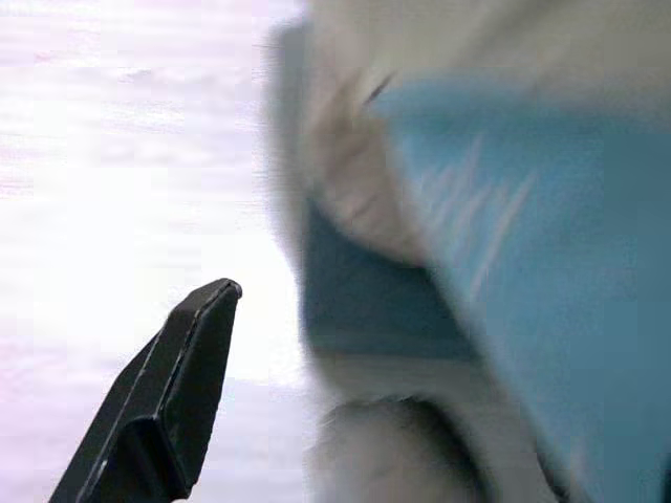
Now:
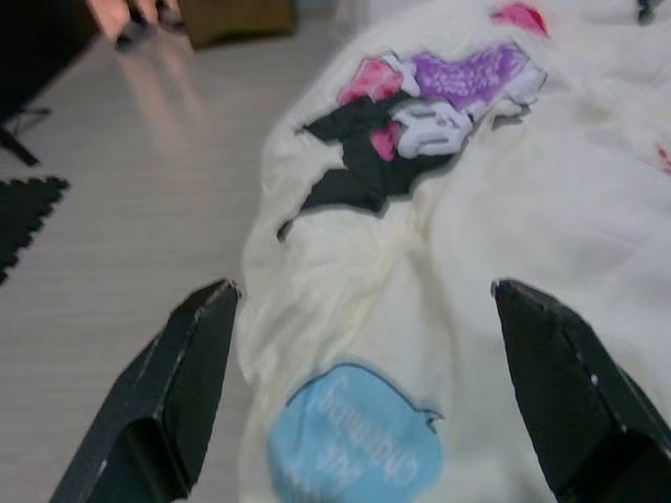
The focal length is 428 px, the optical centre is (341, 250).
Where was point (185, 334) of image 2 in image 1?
on the gripper
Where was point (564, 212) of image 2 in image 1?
out of view
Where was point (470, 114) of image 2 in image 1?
out of view
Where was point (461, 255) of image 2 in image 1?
out of view
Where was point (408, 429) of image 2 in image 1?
out of view
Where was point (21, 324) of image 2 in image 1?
out of view
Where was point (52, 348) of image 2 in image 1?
out of view
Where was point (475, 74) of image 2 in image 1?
out of view
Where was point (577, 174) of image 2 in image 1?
out of view
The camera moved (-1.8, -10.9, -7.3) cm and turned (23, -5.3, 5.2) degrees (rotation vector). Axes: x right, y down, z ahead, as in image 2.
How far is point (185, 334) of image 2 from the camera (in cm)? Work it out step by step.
Match in image 1: it moves with the camera, so can't triangulate
Depth ≈ 8.0 cm
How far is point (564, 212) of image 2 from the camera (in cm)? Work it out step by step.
Match in image 1: out of view, so can't triangulate
Depth ≈ 24.7 cm
